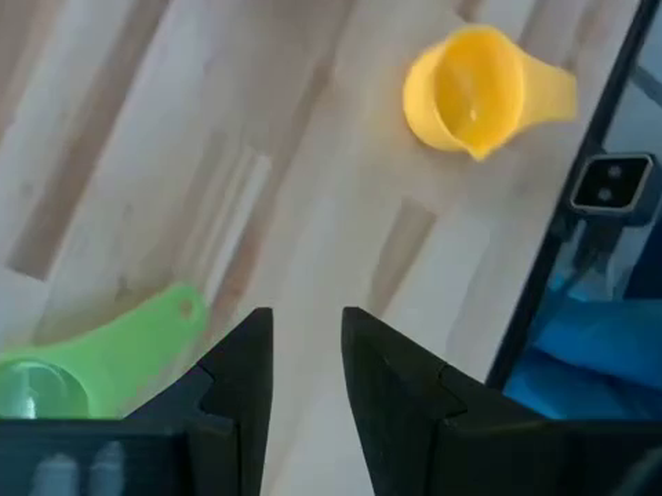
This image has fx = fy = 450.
How far must the fingertips go to be at the green cup?
1) 18.7 cm
2) 32.8 cm
3) 57.6 cm
Answer: 1
